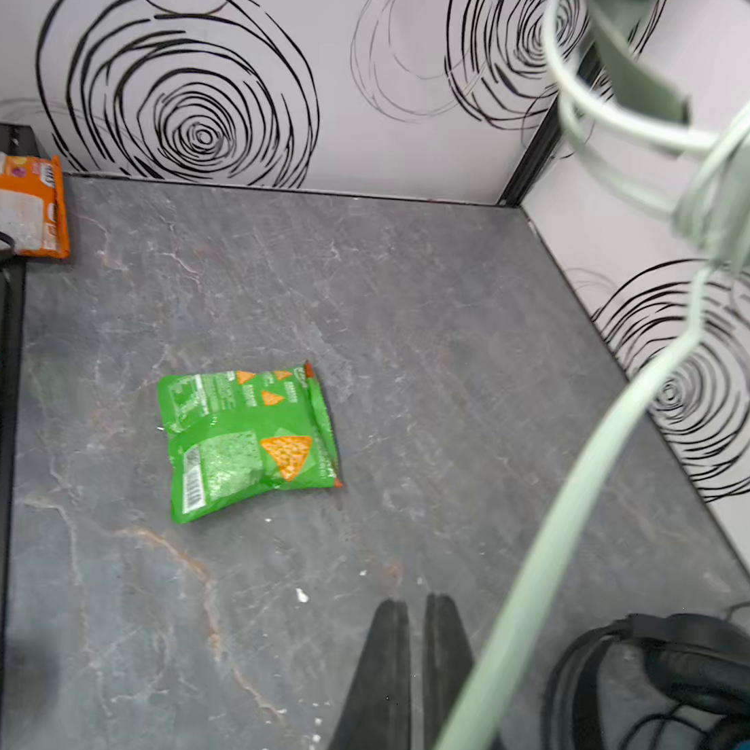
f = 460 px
How far forward along the gripper's axis does the black headphones at pixel (709, 666) sit relative to the gripper's fingertips in centimetres?
16.7 centimeters.
Which horizontal and vertical shift centers the end effector on the black headphones at pixel (709, 666) in centimetres?
Right: 25.0 centimeters, down: 29.4 centimeters.
